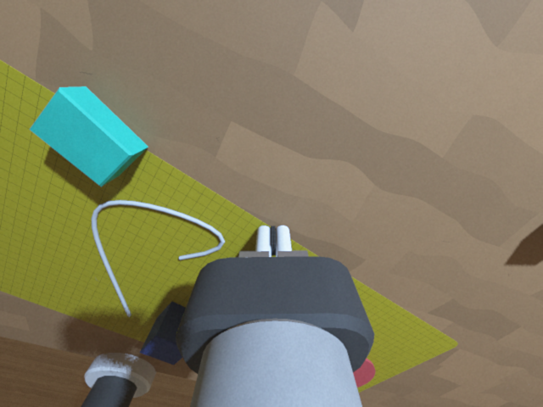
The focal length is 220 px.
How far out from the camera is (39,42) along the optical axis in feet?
0.447

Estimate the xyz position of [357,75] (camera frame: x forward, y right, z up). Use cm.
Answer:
(14.2, 5.6, 8.3)

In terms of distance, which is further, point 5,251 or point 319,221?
point 5,251

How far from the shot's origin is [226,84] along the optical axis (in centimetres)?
14.6

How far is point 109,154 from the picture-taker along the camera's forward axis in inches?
5.74

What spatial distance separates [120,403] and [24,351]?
2419mm

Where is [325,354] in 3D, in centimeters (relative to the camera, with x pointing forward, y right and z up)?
(8.5, 2.1, -5.8)

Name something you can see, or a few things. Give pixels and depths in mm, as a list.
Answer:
- cube [165,335]: 224 mm
- block [87,134]: 140 mm

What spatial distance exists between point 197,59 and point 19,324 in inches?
15.45

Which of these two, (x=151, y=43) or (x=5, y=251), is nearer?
(x=151, y=43)

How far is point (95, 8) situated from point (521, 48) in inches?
10.07

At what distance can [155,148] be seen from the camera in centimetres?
16.8

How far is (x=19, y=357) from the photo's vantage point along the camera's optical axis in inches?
69.34

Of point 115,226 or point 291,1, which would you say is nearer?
point 291,1

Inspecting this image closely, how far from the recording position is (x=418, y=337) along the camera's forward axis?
0.282 meters

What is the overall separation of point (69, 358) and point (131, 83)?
2575 mm

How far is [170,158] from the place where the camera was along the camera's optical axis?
0.171m

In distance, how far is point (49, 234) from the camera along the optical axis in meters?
0.208
